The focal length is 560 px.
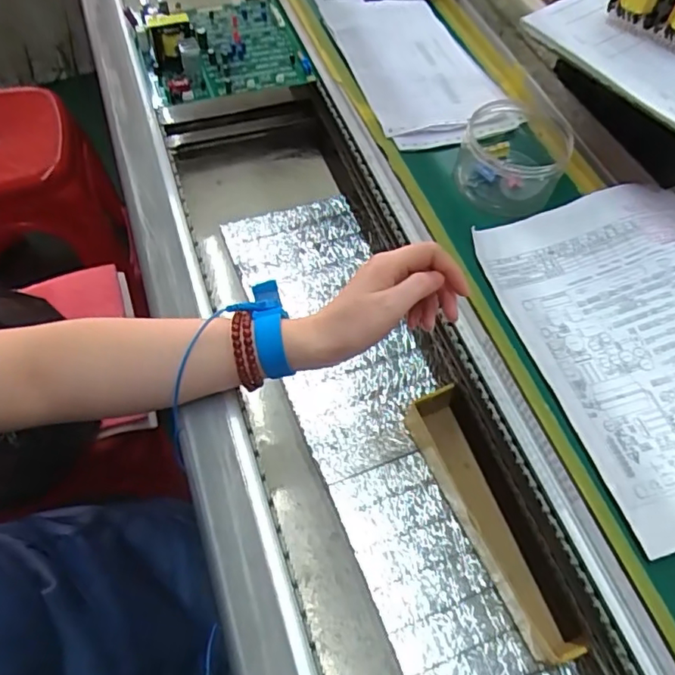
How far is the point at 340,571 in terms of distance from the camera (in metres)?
0.463

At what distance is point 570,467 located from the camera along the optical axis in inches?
15.36

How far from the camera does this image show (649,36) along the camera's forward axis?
0.478 meters

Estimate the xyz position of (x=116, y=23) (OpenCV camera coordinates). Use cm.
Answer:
(-26.9, -38.2, 68.4)

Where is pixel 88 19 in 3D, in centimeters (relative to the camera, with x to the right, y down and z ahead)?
(-29.6, -37.7, 66.5)

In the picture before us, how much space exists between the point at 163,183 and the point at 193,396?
23.2 cm

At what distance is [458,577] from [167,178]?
17.49 inches

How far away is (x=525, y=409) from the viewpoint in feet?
1.368

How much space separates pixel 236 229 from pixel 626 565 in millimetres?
500

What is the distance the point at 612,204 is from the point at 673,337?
134 millimetres

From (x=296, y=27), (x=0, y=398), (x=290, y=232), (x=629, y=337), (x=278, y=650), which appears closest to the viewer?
(x=278, y=650)

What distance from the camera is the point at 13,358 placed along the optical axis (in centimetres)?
37.4

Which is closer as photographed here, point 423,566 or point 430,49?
point 423,566

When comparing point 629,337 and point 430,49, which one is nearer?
point 629,337

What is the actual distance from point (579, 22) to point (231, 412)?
45.7cm

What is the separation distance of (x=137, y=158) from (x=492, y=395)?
0.396 m

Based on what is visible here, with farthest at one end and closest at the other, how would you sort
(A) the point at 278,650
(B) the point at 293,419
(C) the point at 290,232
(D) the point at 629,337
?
(C) the point at 290,232 > (B) the point at 293,419 > (D) the point at 629,337 > (A) the point at 278,650

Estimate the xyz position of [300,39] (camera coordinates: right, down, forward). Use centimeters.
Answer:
(-4.6, -36.5, 68.9)

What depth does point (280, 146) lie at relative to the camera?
736mm

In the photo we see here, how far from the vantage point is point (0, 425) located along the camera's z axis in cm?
37.2

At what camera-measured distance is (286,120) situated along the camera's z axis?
2.439 feet

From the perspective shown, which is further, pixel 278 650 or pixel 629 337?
pixel 629 337

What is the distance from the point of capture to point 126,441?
728 mm
